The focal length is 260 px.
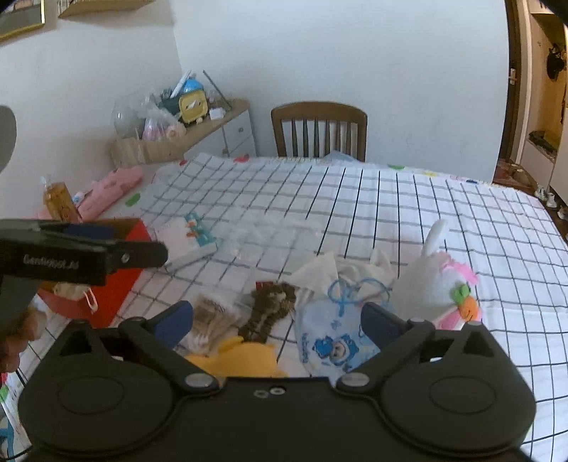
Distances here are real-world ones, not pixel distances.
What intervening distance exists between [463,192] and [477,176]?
907mm

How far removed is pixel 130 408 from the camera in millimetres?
41

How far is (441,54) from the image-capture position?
29.61 inches

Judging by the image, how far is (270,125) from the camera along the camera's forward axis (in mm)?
1233

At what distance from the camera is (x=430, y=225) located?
381 millimetres

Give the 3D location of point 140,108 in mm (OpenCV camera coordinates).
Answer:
(-443, -428, 686)

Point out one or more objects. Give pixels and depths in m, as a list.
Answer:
- blue printed pouch [330, 341]: 0.255 m

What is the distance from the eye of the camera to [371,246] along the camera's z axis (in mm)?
365

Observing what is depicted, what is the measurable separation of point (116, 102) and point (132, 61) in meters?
0.285

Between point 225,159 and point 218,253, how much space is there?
36.3 centimetres

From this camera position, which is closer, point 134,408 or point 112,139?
point 134,408

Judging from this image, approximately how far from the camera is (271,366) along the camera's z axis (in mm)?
226

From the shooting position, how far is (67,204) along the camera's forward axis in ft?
1.422

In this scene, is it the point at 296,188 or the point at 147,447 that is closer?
the point at 147,447

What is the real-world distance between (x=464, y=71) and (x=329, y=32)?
0.621 m

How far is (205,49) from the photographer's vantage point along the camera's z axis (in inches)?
40.22

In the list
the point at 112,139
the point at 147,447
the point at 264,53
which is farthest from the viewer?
the point at 264,53

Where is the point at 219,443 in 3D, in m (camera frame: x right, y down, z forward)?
(-0.011, 0.037, 0.037)
